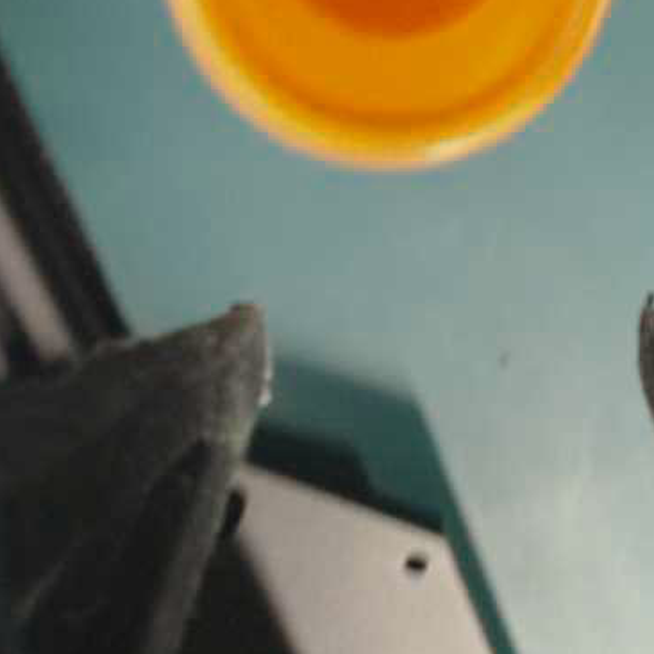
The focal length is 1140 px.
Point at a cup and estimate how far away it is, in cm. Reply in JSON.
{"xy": [388, 0], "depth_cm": 20.4}
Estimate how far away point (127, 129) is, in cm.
21.8
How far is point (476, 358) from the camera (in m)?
0.242
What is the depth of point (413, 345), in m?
0.240
